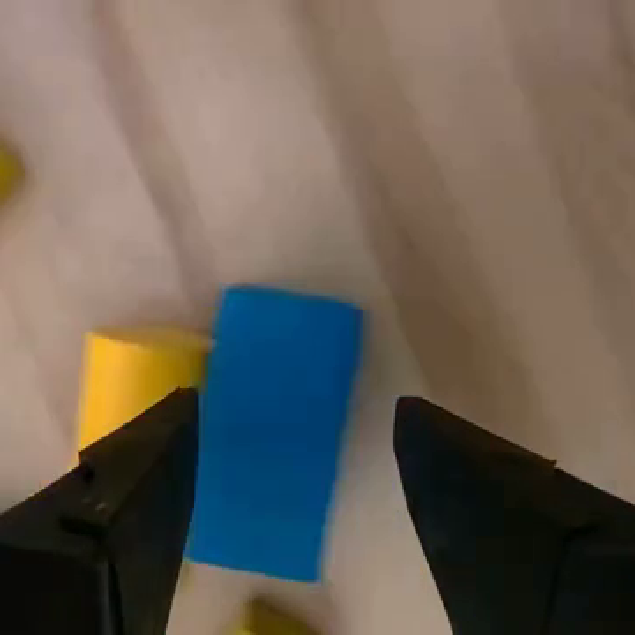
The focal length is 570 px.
<question>If you cropped inward from the left edge of this photo, which would be cut off first, the long yellow block at pixel [141, 362] or the blue block at pixel [283, 360]?</question>
<answer>the long yellow block</answer>
<question>Sweeping the gripper from the image's left edge toward its right edge, which object does it meet first, the blue block at pixel [283, 360] or the long yellow block at pixel [141, 362]?</question>
<answer>the long yellow block</answer>
